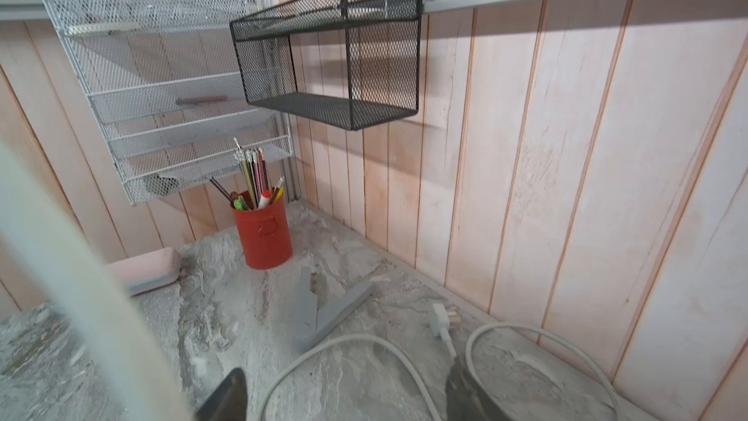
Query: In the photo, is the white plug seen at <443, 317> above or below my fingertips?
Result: The white plug seen at <443, 317> appears above the fingertips in the photo.
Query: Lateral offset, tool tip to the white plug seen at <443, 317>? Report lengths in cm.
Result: I'd say 11.8 cm right.
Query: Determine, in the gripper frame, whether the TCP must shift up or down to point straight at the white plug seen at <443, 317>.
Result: The gripper should go down.
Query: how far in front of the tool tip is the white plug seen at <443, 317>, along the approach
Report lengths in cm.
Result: 23.8 cm forward.
